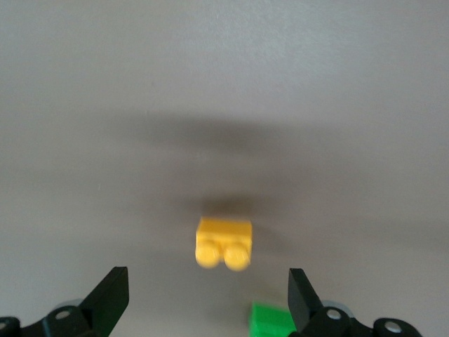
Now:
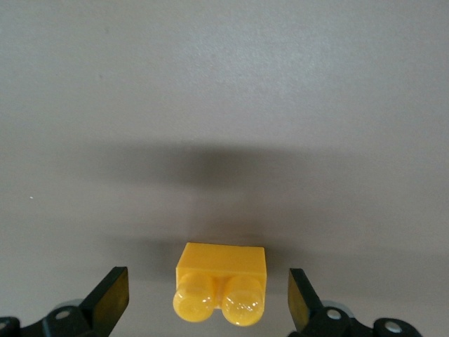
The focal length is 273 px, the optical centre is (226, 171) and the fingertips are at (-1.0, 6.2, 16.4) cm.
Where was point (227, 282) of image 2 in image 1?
[228, 245]
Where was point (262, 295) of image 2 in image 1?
[249, 253]
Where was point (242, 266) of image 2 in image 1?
[237, 236]
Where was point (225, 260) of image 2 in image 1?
[227, 232]
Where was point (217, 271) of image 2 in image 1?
[221, 238]
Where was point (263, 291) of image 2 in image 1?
[250, 251]
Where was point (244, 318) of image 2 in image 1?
[238, 266]
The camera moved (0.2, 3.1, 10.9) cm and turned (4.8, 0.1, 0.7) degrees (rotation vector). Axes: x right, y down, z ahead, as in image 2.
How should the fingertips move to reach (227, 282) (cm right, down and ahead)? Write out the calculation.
In image 1: (228, 245)
Lens distortion: small
Corrected for the turn = (228, 245) rotated by (-4.8, -0.1, -0.7) degrees = (229, 270)
Parallax in y = 270 - 282 = -12 px
Pixels from centre = 270 - 171 = 99 px
Depth = (focal length × move down - pixels from centre × move ahead) / parallax = (273 × 3.1 - 99 × 10.9) / (-12) = (846.3 - 1079.1) / (-12) = -232.8 / (-12) = 19.4 cm
Right of the camera = (x - centre x) × depth / focal length = (227 - 226) × 19.4 / 273 = 0.1 cm
Down from the camera = (y - centre y) × depth / focal length = (282 - 171) × 19.4 / 273 = 7.9 cm
Offset = (right, down, depth) - fingertips = (0.1, 7.9, 19.4) - (-1.0, 6.2, 16.4) = (1.1, 1.7, 3.0) cm
Would the fingertips close on that exact spot? no
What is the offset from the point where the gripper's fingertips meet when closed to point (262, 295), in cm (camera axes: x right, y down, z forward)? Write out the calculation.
In image 1: (249, 253)
Lens distortion: small
Corrected for the turn = (249, 253) rotated by (-4.8, -0.1, -0.7) degrees = (250, 278)
Parallax in y = 278 - 295 = -17 px
Pixels from centre = 278 - 171 = 107 px
Depth = (focal length × move down - pixels from centre × move ahead) / parallax = (273 × 3.1 - 107 × 10.9) / (-17) = (846.3 - 1166.3) / (-17) = -320 / (-17) = 18.8 cm
Right of the camera = (x - centre x) × depth / focal length = (262 - 226) × 18.8 / 273 = 2.5 cm
Down from the camera = (y - centre y) × depth / focal length = (295 - 171) × 18.8 / 273 = 8.5 cm
Offset = (right, down, depth) - fingertips = (2.5, 8.5, 18.8) - (-1.0, 6.2, 16.4) = (3.5, 2.3, 2.4) cm
Would the fingertips close on that exact spot? no
